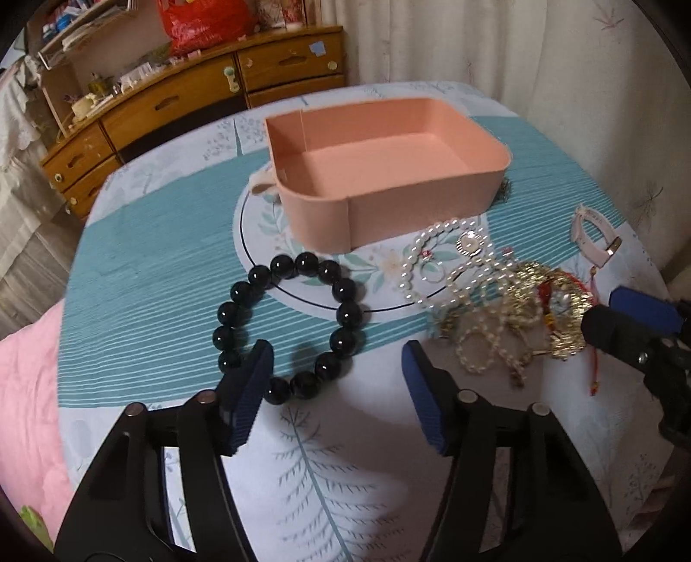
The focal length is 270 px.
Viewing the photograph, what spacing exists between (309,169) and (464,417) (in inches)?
8.52

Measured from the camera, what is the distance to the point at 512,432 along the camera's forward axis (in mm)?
58

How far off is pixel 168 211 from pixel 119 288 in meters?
0.089

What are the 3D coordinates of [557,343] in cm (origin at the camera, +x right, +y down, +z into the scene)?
(14.4, 4.7, 12.4)

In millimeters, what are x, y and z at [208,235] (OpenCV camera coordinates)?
(-104, -29, 193)

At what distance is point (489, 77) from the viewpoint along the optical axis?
1.087 feet

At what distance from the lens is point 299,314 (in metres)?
0.154

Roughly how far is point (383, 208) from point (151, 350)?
180mm

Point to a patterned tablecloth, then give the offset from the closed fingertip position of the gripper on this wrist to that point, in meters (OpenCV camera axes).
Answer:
(129,268), offset (-0.187, -0.037, 0.053)

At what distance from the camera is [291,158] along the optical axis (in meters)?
0.231

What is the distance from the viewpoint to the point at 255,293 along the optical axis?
0.528 feet

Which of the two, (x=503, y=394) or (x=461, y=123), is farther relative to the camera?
(x=461, y=123)

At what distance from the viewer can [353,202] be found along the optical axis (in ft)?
0.459

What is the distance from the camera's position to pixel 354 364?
0.445 feet

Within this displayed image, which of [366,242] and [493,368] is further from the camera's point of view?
[366,242]

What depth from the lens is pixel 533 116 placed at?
276 millimetres

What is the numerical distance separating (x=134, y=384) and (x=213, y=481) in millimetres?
147

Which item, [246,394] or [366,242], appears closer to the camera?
[246,394]
